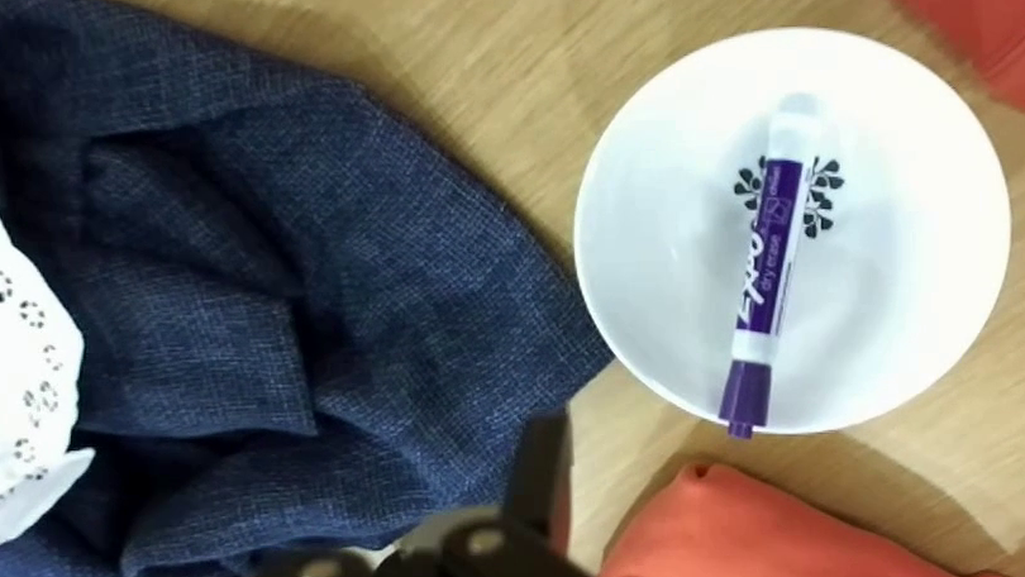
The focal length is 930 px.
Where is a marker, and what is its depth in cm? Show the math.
Position in the image: (795, 123)
Opposite edges: (740, 437), (801, 94)
Size in pixels = sqrt((801 - 740)^2 + (437 - 94)^2) = 348 px
True size ≈ 12.8 cm
Depth = focal length * true size / size in pixels = 930 * 12.8 / 348 = 34.2 cm
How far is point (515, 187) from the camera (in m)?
0.382
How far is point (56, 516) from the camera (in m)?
0.418
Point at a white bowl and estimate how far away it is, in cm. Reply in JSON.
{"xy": [902, 256], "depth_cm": 36.0}
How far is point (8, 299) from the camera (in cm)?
34.1
